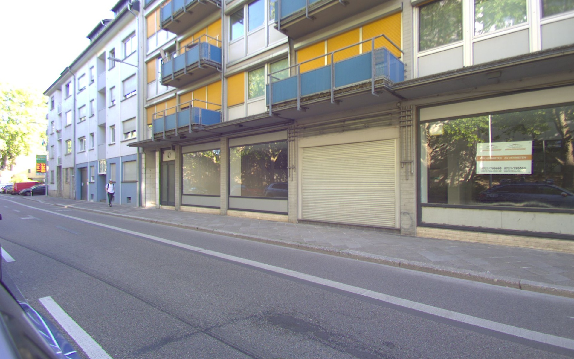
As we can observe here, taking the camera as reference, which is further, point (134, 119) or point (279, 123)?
point (134, 119)

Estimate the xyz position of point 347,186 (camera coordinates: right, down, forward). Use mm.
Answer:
(1997, 238, 9223)

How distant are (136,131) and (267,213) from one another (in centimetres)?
1249

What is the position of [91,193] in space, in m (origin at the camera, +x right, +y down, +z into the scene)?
(-16.44, 1.23, 25.59)

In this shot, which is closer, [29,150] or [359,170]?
[359,170]

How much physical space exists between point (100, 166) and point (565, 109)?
27.8 meters

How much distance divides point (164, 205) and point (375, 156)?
497 inches

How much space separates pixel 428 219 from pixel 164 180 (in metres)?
14.0

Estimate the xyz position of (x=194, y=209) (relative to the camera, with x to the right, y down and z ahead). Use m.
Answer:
(-4.35, 1.49, 14.79)

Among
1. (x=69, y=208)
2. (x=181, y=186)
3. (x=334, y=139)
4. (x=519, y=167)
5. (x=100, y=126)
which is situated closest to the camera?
(x=519, y=167)

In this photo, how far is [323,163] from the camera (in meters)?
9.80

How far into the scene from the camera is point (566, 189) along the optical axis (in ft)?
52.6

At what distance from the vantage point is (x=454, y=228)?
7.23 m

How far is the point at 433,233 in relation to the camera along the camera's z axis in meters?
7.55

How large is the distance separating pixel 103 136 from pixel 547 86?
27.9 metres

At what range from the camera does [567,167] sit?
52.6 ft

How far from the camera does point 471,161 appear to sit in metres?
13.6

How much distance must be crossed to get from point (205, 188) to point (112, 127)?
434 inches

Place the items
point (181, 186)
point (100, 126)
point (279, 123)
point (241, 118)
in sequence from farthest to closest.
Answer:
point (100, 126)
point (181, 186)
point (241, 118)
point (279, 123)

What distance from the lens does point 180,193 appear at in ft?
51.9

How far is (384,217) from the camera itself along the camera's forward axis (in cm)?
842

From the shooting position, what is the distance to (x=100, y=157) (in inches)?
949

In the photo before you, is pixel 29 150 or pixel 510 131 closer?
pixel 510 131
